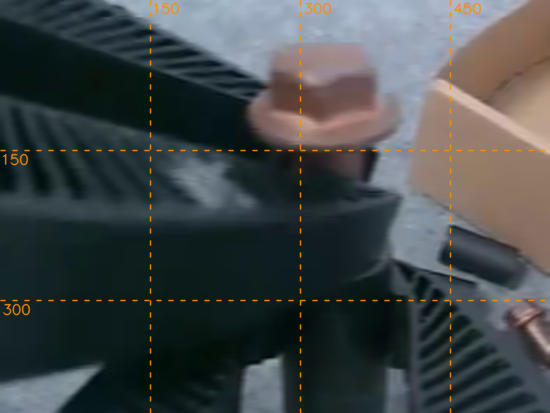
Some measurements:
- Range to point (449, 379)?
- I'd say 93 mm.
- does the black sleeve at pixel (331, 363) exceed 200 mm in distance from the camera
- No
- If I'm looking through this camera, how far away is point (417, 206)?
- Close to 353 mm.
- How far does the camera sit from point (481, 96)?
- Roughly 389 mm.
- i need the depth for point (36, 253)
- It's about 71 mm away.
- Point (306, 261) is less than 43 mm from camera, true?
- No
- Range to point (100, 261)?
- 75 mm, roughly.
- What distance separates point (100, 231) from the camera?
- It's roughly 74 mm from the lens.
